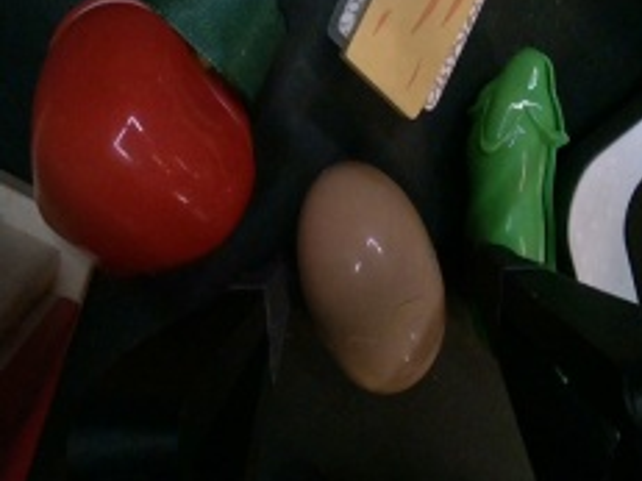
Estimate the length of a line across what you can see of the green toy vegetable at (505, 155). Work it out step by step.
Real size ~ 2.8 cm
Opposite edges: (469, 152), (554, 161)
Size in pixels = sqrt((554 - 469)**2 + (161 - 152)**2) = 85 px
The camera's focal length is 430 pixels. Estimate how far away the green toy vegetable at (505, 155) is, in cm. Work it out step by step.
Depth = focal length * real size / size in pixels = 430 * 2.8 / 85 = 14.2 cm
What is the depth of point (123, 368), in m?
0.081
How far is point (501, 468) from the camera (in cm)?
20.0
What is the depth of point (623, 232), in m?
0.158
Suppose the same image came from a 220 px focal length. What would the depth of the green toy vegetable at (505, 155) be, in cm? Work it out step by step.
Depth = focal length * real size / size in pixels = 220 * 2.8 / 85 = 7.2 cm
